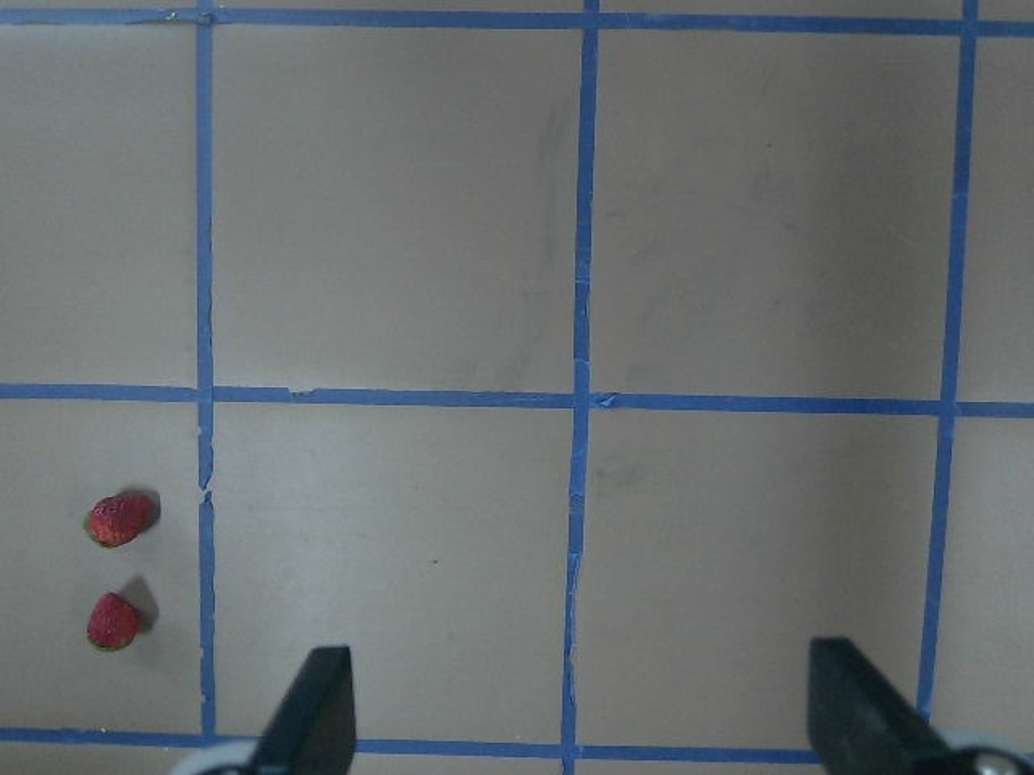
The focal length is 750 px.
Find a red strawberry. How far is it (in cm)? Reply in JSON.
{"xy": [113, 628], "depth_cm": 47.0}
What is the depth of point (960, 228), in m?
0.466
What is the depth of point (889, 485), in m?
0.481
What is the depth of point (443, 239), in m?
0.471
